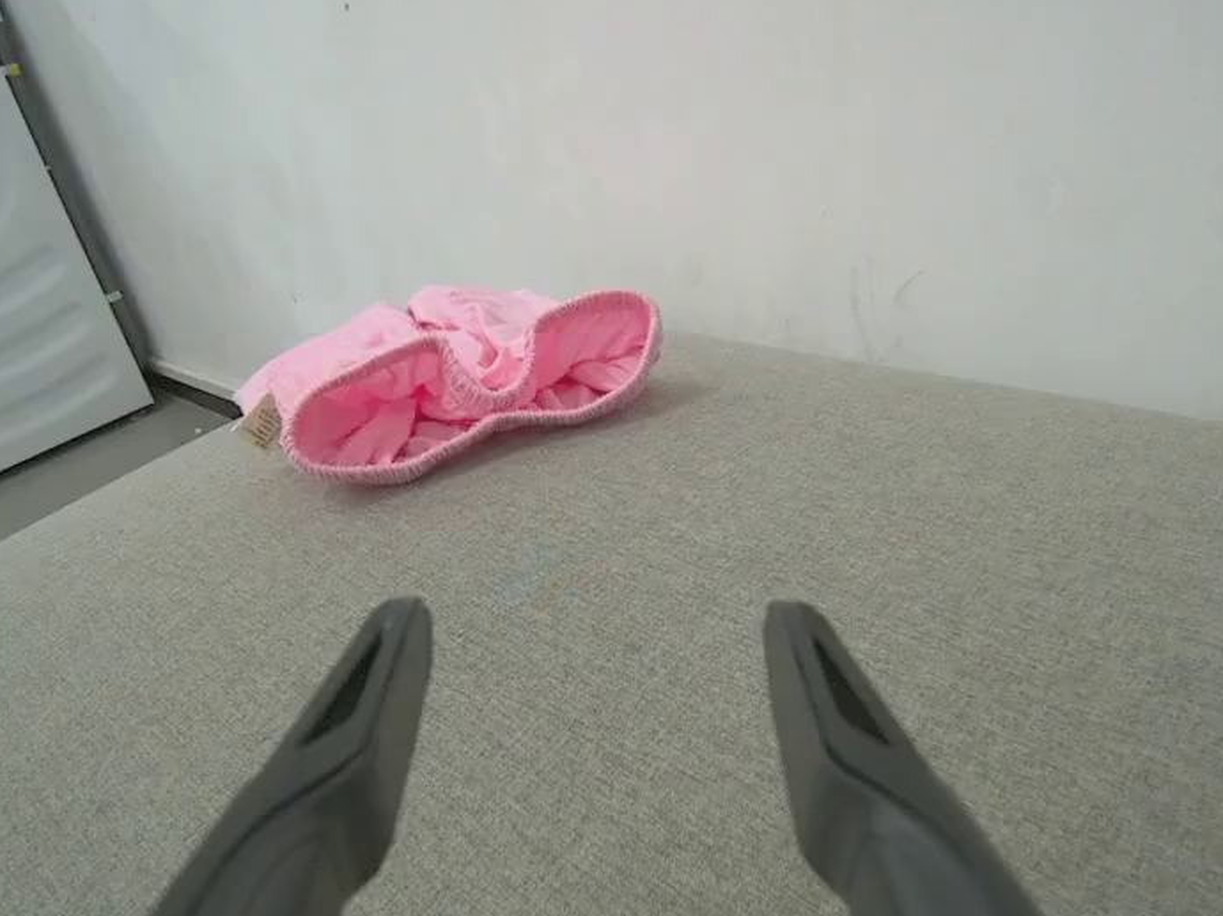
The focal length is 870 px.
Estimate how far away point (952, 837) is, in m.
0.07
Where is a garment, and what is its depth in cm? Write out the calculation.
Position in the image: (413, 378)
Edge pixels: (283, 429), (653, 305)
Size in the image = √((653 - 283)² + (429 - 305)²) = 390 px
Actual size ≈ 18.2 cm
Distance = focal length · actual size / size in the image = 870 · 18.2 / 390 = 40.6 cm
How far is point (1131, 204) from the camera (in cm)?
46.6
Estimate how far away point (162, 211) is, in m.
1.36
